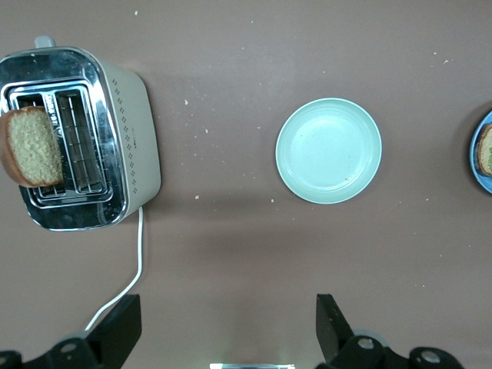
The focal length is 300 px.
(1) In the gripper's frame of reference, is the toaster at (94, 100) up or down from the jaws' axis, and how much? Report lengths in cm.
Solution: up by 15.7 cm
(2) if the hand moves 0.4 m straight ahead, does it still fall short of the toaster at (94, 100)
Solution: no
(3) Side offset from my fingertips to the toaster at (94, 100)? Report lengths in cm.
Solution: left by 19.1 cm
